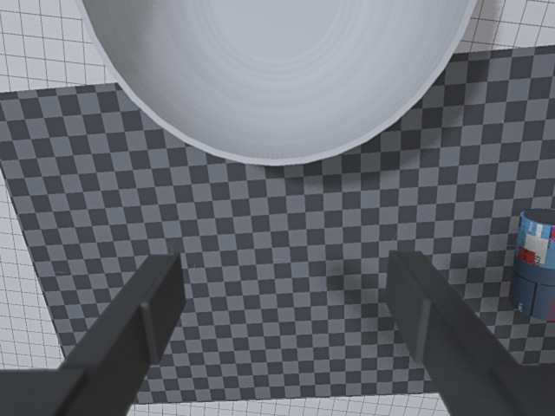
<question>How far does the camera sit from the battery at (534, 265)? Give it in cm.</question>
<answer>20.4 centimetres.</answer>
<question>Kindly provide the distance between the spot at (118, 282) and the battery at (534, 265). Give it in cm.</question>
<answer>27.0 centimetres.</answer>
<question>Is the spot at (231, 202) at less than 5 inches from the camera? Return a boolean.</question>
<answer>False</answer>
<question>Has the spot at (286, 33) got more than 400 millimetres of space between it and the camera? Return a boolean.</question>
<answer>False</answer>
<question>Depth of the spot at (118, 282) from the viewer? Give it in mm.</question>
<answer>245 millimetres.</answer>
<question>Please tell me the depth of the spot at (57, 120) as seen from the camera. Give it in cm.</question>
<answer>21.0 centimetres.</answer>
